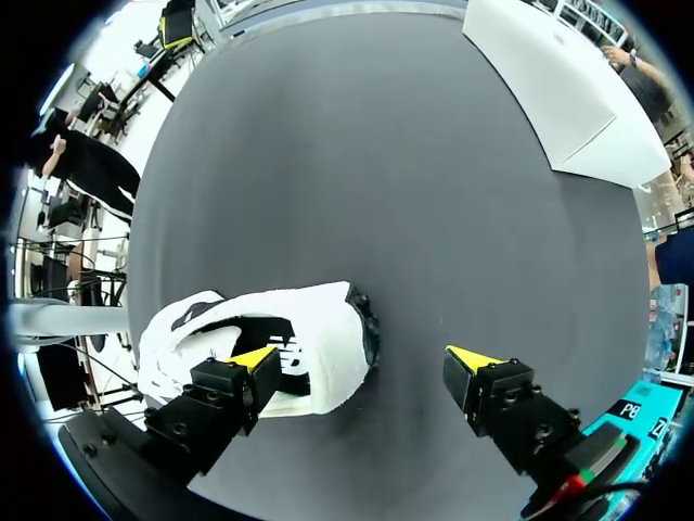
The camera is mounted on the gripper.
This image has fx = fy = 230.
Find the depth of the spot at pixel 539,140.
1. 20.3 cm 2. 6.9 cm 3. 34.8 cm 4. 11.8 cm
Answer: 1.
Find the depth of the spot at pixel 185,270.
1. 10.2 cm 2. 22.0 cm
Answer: 2.
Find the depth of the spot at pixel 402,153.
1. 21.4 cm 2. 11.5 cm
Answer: 1.
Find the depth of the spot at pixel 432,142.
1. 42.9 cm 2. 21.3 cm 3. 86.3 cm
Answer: 2.
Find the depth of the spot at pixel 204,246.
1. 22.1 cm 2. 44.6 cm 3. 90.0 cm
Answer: 1.
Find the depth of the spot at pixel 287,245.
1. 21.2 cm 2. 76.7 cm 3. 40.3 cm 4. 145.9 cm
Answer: 1.
